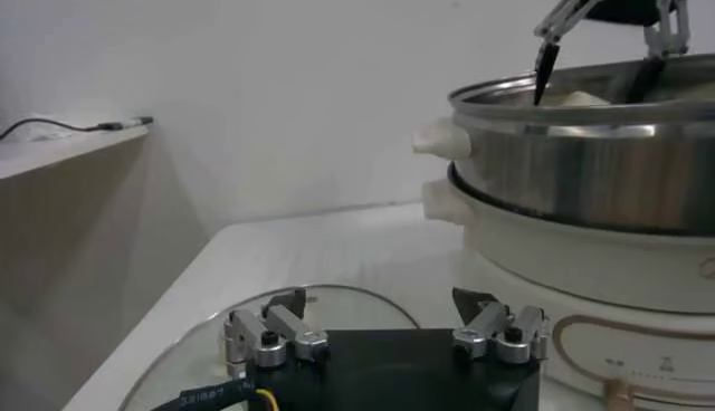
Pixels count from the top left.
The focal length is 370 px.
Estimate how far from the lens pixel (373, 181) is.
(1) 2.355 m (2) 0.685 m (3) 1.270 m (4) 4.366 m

2

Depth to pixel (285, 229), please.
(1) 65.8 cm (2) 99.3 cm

1

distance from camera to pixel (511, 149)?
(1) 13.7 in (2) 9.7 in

2

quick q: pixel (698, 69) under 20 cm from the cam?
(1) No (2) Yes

1

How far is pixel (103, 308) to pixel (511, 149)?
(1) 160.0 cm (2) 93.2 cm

2

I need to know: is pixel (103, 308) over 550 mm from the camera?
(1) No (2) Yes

2

